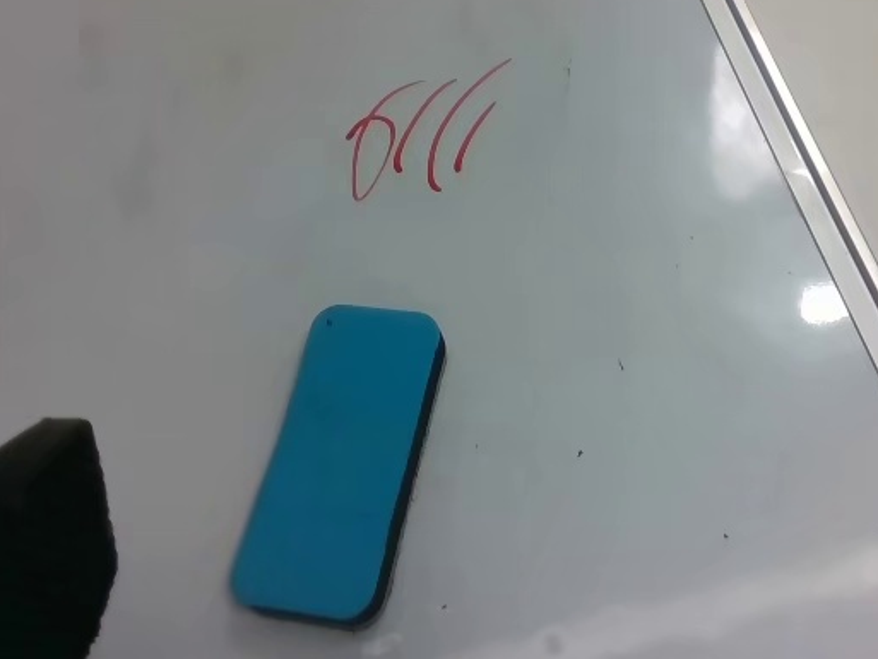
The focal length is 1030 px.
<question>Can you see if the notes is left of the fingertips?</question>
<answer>yes</answer>
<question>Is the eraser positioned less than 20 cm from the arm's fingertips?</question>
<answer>no</answer>
